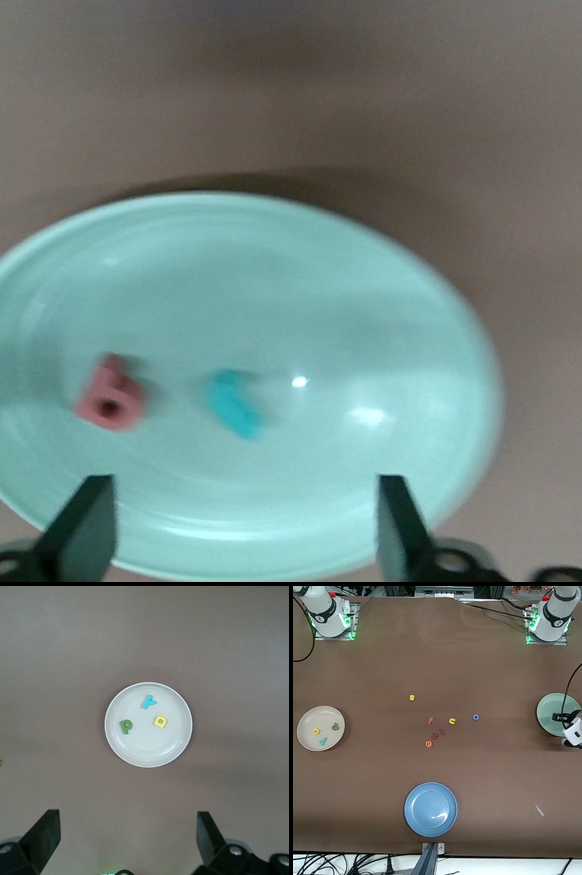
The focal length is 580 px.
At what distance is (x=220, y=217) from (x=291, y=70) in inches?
2.00

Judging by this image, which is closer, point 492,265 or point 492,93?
point 492,93

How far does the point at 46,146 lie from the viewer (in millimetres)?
183

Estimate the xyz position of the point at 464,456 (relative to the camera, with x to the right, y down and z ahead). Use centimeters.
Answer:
(6.7, 6.4, 22.6)

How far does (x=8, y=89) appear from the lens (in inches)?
6.80

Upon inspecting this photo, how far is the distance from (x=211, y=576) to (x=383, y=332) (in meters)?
0.148

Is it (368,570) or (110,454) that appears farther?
(368,570)

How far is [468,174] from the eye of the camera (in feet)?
0.631

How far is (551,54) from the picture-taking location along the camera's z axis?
17.2cm

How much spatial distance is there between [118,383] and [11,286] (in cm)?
5.6

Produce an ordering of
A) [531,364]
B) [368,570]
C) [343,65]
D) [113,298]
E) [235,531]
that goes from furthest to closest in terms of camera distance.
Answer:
[368,570], [235,531], [531,364], [113,298], [343,65]

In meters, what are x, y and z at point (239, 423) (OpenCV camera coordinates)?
(-0.021, 0.055, 0.239)

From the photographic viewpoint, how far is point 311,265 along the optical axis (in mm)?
202

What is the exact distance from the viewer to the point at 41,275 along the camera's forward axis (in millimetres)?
199

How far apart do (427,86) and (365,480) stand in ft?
0.545

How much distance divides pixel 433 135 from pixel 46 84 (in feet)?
0.396

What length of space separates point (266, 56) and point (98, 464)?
18.3 centimetres

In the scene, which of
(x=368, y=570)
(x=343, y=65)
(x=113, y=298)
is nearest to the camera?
(x=343, y=65)

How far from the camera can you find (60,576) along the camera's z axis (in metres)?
0.118

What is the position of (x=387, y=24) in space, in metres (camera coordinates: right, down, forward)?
(0.028, -0.077, 0.166)

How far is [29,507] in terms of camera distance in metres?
0.245

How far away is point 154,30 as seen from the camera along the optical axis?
0.541 feet

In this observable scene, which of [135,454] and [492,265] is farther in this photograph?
[135,454]
